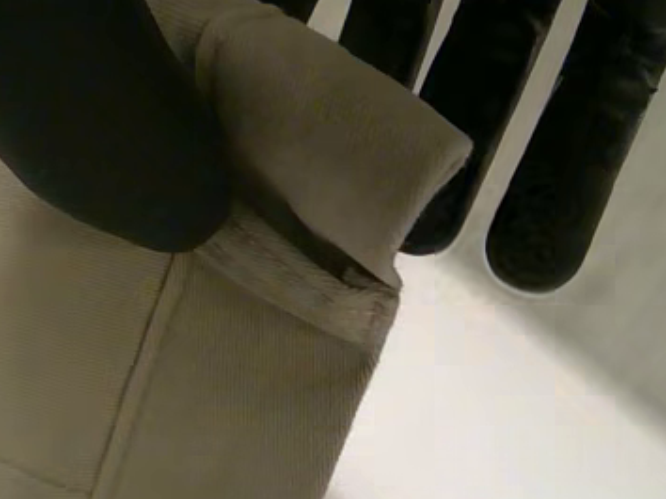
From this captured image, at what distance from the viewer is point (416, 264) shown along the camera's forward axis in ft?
2.437

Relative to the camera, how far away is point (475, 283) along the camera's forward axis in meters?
0.783

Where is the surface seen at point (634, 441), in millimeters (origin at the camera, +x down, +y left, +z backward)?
(172, -270, -667)

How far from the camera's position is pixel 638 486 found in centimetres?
59.5

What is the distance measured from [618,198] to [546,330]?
0.488 ft

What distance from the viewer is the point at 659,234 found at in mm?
702

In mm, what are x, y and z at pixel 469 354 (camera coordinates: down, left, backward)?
(89, -115, -629)

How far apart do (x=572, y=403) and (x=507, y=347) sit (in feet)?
0.248

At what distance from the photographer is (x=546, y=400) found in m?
0.642

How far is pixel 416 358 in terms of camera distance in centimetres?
57.0

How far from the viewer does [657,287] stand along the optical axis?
708mm

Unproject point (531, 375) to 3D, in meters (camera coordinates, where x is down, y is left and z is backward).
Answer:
(0.113, -0.178, -0.669)

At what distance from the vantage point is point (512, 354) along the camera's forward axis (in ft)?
2.239

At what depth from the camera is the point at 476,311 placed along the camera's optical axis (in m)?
0.729
